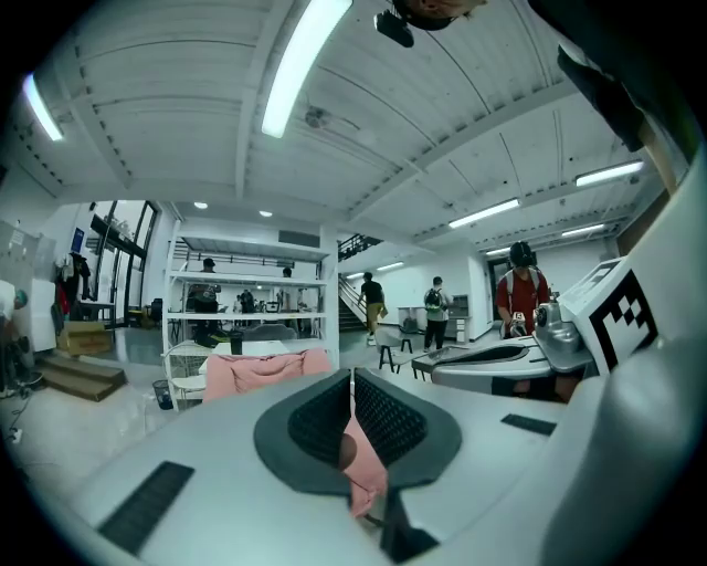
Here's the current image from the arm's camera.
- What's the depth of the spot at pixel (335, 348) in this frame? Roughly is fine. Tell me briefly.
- The estimated depth of the spot at pixel (335, 348) from the camera is 8 feet.
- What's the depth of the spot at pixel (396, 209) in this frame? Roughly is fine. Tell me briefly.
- The estimated depth of the spot at pixel (396, 209) from the camera is 10 feet.
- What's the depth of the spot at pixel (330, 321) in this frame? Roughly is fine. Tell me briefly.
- The estimated depth of the spot at pixel (330, 321) from the camera is 8 feet.
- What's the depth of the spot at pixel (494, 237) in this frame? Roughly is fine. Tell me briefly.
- The estimated depth of the spot at pixel (494, 237) from the camera is 13 feet.
